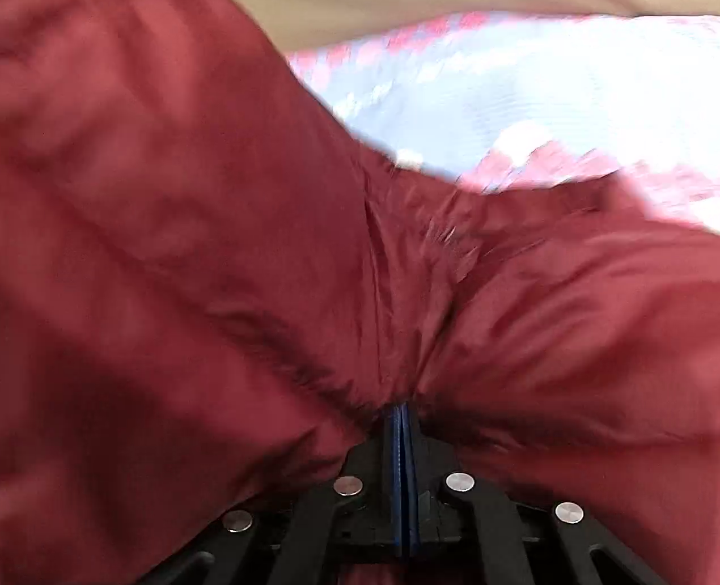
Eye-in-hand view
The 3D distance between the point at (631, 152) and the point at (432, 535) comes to 255 millimetres.
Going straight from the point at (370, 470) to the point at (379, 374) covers 47 millimetres.
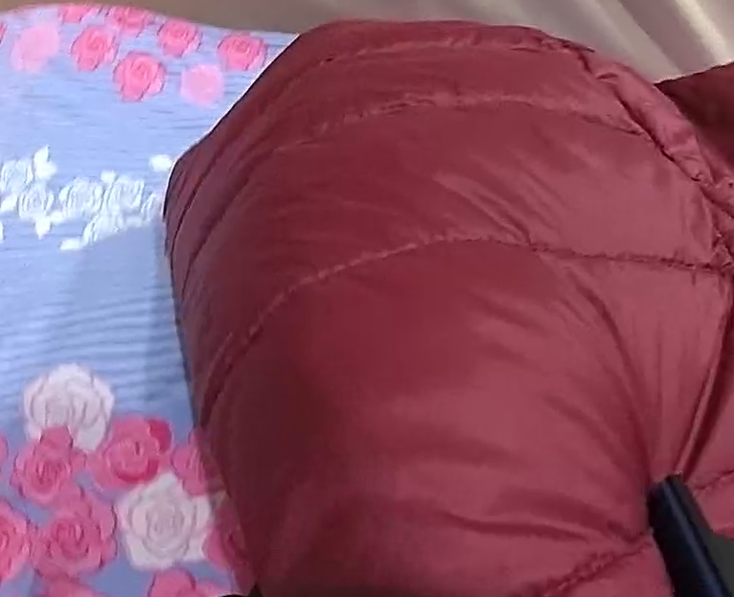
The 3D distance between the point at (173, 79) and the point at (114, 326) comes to 200 millimetres.
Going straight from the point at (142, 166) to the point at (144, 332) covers 137 millimetres.
